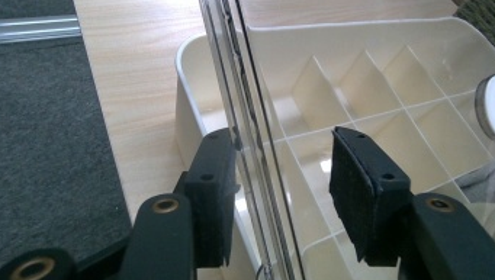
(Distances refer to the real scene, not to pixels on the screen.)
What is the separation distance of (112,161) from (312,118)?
739 millimetres

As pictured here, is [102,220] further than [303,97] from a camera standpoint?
Yes

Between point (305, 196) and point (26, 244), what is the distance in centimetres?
78.1

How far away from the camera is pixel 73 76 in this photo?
94.6 centimetres

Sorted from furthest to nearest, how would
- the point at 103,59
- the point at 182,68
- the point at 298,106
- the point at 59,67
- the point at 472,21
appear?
the point at 59,67 → the point at 472,21 → the point at 298,106 → the point at 103,59 → the point at 182,68

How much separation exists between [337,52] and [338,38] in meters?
0.018

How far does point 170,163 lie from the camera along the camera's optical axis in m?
0.223

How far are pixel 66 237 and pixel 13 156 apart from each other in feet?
0.832

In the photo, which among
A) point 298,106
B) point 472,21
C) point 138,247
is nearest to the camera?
point 138,247

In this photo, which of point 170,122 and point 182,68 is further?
point 170,122

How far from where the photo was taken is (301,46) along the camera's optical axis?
22.9 centimetres

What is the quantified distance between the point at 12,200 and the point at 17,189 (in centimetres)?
2.9

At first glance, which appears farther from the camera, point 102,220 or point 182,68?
point 102,220

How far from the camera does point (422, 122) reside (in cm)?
29.5

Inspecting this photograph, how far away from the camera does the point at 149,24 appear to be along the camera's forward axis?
279 mm

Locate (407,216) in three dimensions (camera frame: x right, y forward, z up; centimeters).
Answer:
(3.5, 6.8, -1.7)

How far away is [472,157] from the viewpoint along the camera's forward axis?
0.262 m

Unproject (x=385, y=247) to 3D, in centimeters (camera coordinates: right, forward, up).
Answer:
(3.2, 7.2, -2.5)

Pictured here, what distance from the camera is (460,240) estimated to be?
55 millimetres

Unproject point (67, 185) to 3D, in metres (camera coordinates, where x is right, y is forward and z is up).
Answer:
(-0.456, 0.802, -0.114)

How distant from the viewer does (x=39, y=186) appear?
78.4 cm

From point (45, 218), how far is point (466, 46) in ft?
2.875

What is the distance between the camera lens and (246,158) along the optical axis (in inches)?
3.56
